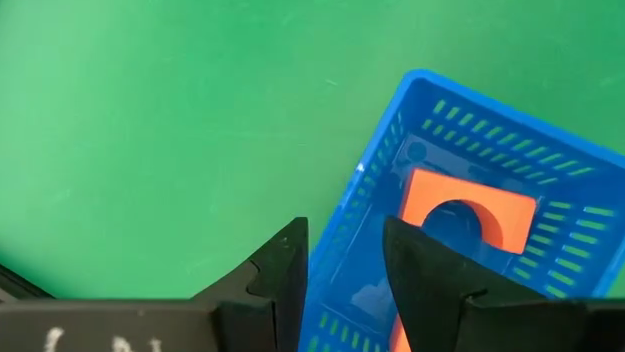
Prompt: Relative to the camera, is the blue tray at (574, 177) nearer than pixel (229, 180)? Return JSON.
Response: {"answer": true}

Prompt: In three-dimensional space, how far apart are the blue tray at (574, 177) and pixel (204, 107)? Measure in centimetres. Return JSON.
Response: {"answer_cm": 21.4}

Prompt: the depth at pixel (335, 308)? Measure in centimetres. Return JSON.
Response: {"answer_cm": 20.1}

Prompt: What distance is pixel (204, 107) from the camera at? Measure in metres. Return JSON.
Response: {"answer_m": 0.221}

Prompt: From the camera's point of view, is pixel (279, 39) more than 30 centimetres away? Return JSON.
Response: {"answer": false}

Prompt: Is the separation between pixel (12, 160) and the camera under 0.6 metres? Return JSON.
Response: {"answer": true}

